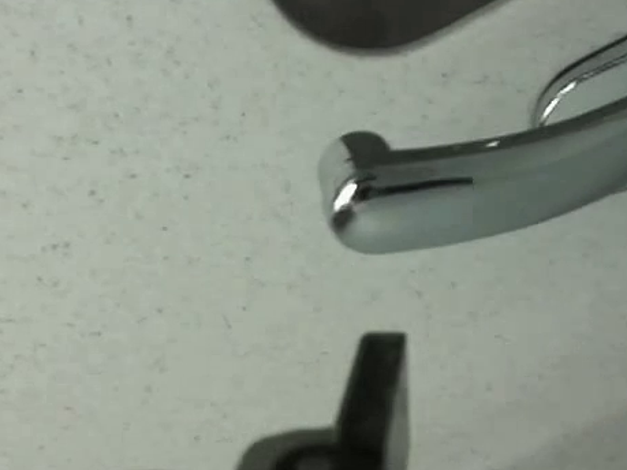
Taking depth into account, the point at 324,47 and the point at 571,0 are 3.8 inches apart.
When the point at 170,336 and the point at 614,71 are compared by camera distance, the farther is the point at 170,336.
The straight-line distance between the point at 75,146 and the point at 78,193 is 0.8 inches.
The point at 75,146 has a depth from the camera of 15.5 inches.
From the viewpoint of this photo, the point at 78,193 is 15.8 inches away.
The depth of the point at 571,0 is 14.7 inches.
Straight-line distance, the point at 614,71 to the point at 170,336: 8.4 inches.
